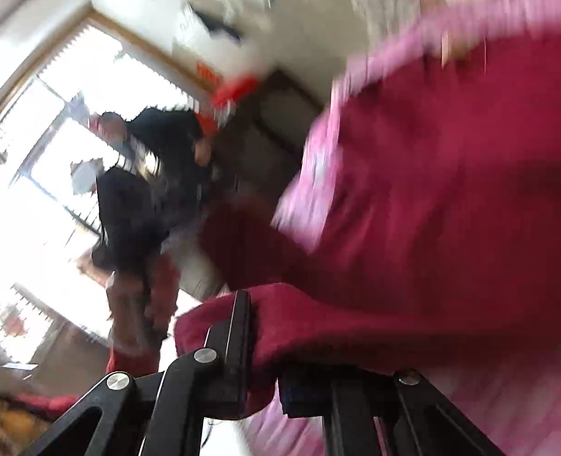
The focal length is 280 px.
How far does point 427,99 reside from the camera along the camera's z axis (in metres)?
0.281

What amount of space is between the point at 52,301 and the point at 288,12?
282.1cm

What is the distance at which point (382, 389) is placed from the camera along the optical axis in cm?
7.0

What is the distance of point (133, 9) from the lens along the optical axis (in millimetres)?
1706

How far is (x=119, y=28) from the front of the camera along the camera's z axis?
6.468 feet

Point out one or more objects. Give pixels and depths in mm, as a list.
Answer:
- sweater [459, 178]: 216 mm

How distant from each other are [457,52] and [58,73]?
3.042m

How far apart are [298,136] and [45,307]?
2.701m

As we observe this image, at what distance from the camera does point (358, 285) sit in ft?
0.849

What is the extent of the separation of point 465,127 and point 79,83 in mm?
2923

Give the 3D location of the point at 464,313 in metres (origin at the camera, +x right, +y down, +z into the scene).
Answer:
(0.126, 0.057, 0.157)

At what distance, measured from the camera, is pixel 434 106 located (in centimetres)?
27.0

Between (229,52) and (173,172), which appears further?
(229,52)

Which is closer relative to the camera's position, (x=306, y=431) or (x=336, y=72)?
(x=306, y=431)

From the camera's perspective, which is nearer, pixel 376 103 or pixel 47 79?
pixel 376 103

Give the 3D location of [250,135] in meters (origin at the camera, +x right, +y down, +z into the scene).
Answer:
(-0.273, -0.869, 2.568)

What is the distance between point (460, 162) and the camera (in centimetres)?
21.9

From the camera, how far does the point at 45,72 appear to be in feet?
5.544
